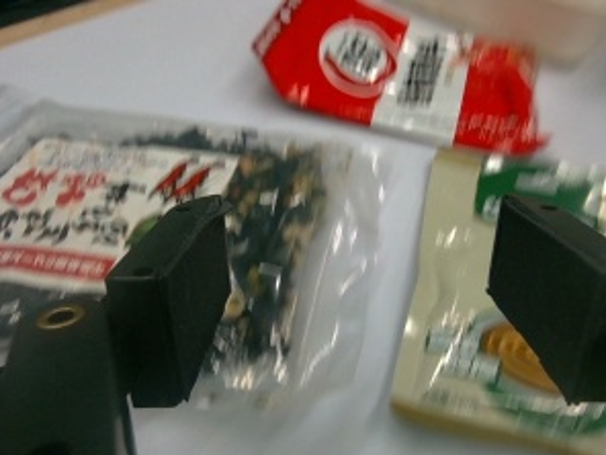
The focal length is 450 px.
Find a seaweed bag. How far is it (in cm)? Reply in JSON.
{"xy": [33, 197], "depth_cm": 22.5}
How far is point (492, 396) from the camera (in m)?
0.194
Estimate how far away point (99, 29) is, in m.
0.383
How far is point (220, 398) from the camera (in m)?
0.178
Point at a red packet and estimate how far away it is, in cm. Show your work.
Pixel: (361, 66)
Edges: (261, 34), (533, 111)
Apparent span = sqrt((533 - 261)**2 + (111 - 34)**2) = 283 px
Actual span ~ 21.2 cm
Distance from the camera = focal length * actual span / apparent span = 450 * 21.2 / 283 = 33.7 cm
